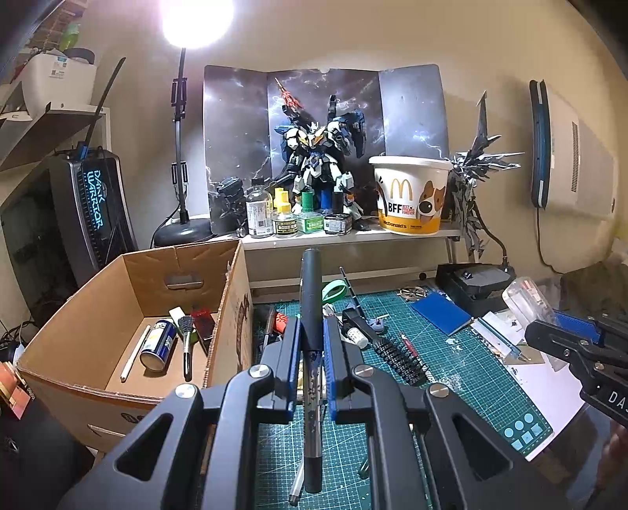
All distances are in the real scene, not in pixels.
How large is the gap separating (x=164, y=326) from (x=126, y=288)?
14.0cm

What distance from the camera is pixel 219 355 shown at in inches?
6.96

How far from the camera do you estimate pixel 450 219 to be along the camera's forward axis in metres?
0.50

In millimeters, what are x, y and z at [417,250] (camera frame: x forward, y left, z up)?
(602, -276, 35)

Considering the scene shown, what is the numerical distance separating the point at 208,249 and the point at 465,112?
2.535ft

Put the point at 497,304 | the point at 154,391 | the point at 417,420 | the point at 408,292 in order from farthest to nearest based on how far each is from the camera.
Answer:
the point at 408,292 → the point at 497,304 → the point at 154,391 → the point at 417,420

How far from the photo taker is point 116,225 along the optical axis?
41.0 cm

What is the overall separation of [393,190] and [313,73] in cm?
36.1

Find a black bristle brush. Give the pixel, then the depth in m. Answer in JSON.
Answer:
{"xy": [400, 360], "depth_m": 0.320}

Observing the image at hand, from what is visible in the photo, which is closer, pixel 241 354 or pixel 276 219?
pixel 241 354

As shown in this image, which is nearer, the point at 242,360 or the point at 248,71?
the point at 242,360

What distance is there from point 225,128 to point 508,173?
0.86 m

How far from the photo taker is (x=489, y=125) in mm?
525

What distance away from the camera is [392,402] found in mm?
63

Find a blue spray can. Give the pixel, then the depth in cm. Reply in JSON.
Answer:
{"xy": [158, 345], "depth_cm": 30.4}

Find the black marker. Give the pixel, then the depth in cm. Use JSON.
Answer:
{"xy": [311, 314], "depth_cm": 12.1}

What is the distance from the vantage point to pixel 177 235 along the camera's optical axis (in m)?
0.43

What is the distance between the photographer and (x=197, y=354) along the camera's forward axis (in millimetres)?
347

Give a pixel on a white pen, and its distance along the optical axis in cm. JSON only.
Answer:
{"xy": [134, 354], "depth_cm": 32.1}

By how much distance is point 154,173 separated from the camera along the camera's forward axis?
507mm

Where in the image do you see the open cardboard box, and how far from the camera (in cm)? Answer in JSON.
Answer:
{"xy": [117, 314], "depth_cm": 33.4}

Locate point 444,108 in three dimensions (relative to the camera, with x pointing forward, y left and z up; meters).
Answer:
(0.407, -0.296, 0.350)

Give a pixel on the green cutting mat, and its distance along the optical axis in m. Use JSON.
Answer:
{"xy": [451, 376], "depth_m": 0.285}
